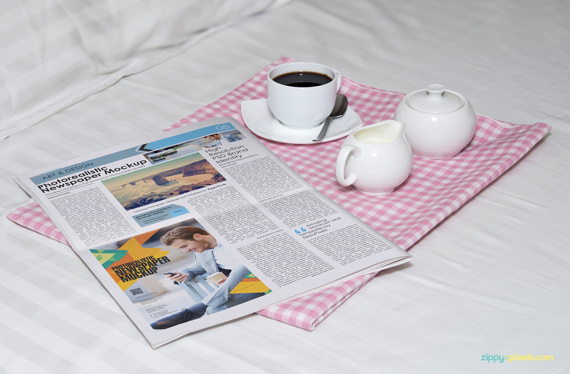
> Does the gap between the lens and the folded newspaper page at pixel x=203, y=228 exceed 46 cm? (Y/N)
Y
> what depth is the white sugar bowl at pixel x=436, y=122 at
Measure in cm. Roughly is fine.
Depth: 91 cm.
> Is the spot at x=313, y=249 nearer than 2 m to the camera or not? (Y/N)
Y
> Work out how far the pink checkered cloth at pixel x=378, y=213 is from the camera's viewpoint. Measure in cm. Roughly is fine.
Depth: 88 cm.
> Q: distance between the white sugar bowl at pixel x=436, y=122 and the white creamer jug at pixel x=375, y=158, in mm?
96 mm
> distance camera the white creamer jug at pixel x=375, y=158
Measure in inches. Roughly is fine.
About 34 in.
